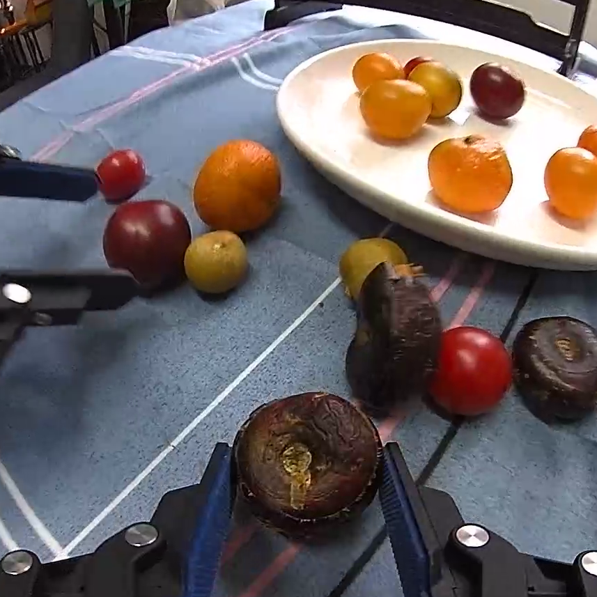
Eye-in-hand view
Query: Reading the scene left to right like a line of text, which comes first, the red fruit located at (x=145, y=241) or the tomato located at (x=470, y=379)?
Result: The red fruit
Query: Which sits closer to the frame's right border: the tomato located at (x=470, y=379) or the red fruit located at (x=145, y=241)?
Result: The tomato
